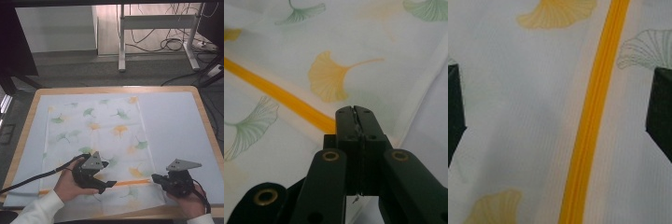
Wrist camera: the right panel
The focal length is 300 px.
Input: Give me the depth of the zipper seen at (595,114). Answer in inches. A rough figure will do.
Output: 6 inches
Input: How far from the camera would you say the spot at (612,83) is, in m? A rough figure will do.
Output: 0.16 meters
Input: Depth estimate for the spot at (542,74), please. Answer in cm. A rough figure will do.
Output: 16 centimeters
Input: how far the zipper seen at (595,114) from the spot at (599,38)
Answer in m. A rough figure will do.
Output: 0.05 meters
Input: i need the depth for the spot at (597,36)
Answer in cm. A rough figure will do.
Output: 17 centimeters
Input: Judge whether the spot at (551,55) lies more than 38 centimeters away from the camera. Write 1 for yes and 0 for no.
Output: 0
